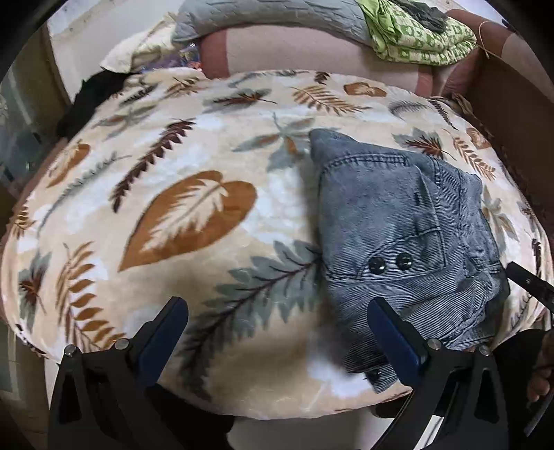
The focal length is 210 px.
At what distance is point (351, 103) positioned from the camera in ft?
1.217

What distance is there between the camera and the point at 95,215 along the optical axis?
210 mm

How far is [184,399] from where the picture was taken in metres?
0.136

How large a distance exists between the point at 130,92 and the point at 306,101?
0.570 m

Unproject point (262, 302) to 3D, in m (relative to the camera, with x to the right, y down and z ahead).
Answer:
(-0.011, 0.053, 0.168)

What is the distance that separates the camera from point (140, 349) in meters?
0.060

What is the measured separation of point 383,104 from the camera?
388mm

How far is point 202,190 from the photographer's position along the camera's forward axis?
0.763 ft

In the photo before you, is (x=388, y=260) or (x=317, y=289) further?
(x=317, y=289)

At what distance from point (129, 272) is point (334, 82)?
60.9 centimetres

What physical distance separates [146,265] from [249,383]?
142 millimetres

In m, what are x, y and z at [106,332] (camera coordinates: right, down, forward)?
(-0.166, 0.093, 0.144)

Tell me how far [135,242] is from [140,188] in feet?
0.290

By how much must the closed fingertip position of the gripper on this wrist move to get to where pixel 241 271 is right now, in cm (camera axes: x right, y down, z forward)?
(-2.9, -0.6, 4.9)

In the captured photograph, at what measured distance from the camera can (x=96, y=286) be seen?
0.162 m

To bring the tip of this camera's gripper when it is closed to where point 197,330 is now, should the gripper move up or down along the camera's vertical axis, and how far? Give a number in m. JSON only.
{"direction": "down", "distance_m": 0.041}

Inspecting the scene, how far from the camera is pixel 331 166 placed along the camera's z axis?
180 mm

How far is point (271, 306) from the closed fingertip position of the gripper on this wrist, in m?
0.042

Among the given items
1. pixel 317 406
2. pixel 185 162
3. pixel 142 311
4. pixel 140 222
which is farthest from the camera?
pixel 185 162

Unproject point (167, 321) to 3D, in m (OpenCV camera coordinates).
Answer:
(-0.050, 0.038, 0.083)

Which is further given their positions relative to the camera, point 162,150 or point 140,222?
point 162,150

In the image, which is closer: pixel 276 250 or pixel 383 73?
pixel 276 250

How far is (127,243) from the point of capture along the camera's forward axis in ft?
0.623

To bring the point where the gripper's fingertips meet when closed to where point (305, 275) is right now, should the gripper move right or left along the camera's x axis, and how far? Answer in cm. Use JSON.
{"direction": "right", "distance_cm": 2.6}

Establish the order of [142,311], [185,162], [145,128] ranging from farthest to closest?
[145,128] > [185,162] > [142,311]

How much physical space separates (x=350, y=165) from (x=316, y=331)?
145mm

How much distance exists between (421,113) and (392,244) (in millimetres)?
493
